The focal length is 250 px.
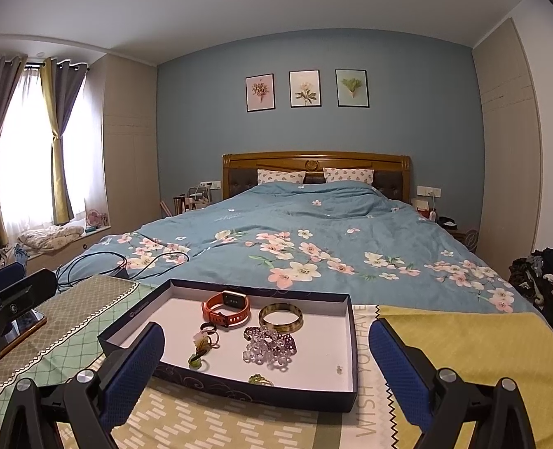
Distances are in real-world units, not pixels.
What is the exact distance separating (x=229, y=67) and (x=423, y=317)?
2846 millimetres

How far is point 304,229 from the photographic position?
104.6 cm

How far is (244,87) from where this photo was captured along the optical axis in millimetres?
2356

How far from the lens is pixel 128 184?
238.2 cm

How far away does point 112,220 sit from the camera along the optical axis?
7.170 feet

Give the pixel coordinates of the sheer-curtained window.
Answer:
(23, 154)

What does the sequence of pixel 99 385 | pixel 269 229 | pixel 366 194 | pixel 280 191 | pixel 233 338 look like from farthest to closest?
pixel 280 191 > pixel 366 194 > pixel 269 229 > pixel 233 338 > pixel 99 385

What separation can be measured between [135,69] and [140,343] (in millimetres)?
3237

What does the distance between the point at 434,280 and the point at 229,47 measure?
9.457 feet

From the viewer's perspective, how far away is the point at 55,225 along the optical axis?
1.756 m

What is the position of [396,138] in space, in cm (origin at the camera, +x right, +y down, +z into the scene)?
(111.1, -82.4, 207.6)

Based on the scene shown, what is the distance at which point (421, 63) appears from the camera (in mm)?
1816

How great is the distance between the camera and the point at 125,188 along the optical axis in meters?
2.350

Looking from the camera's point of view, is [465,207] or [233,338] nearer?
[233,338]

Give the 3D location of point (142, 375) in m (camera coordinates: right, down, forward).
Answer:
(-0.051, 0.056, 0.074)

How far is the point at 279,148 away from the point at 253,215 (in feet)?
4.586

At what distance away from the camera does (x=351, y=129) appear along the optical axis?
218.0 centimetres

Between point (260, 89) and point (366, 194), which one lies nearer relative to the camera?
point (366, 194)

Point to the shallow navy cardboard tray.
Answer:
(350,342)
